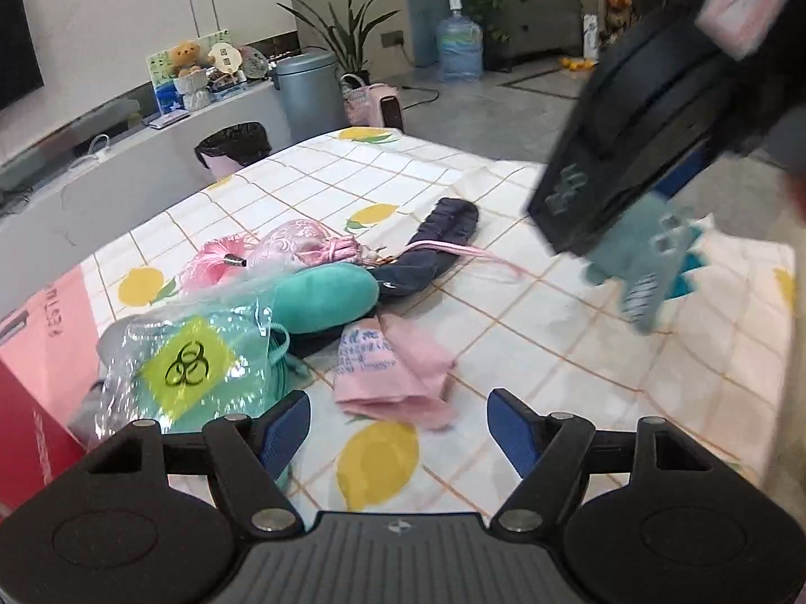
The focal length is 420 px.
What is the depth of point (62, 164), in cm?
122.4
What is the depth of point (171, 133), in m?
1.31
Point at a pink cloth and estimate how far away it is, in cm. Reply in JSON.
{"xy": [391, 367], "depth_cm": 20.2}
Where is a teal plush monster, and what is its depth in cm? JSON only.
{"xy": [645, 250], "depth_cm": 15.9}
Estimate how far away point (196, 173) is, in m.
1.45
